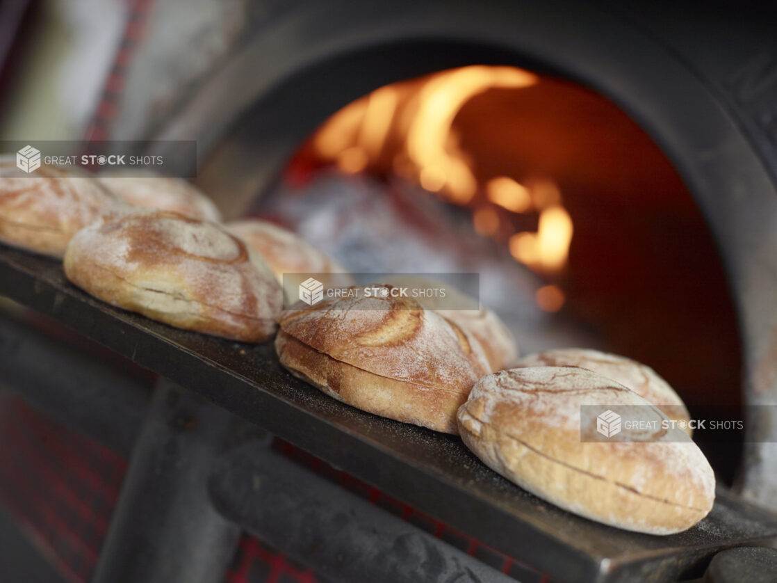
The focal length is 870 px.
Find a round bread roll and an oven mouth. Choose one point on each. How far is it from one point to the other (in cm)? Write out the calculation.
Round bread roll: at (581, 467), depth ≈ 37.0 cm
Oven mouth: at (528, 220), depth ≈ 75.9 cm
Difference across the image ≈ 14.2 cm
Depth difference = 75.9 - 37.0 = 38.9 cm
Total distance = √(difference across the image² + depth difference²) = √(14.2² + 38.9²) = 41.4 cm
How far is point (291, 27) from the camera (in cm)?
66.0
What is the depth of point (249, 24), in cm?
69.6
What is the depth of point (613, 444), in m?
0.37
